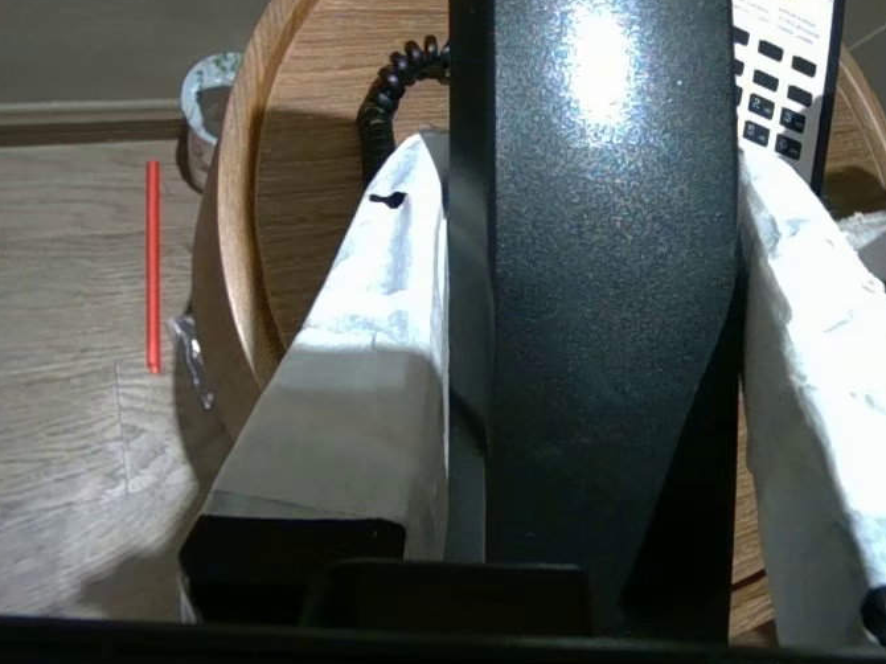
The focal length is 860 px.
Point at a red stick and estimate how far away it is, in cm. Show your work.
Position in the image: (154, 168)
Edges: (153, 160), (153, 373)
Size in the image = 373 - 160 = 213 px
Physical size ~ 23.5 cm
Distance = focal length * physical size / size in the image = 860 * 23.5 / 213 = 94.9 cm
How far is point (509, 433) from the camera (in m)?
0.089
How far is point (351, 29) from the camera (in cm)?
40.9
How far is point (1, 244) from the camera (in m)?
0.863
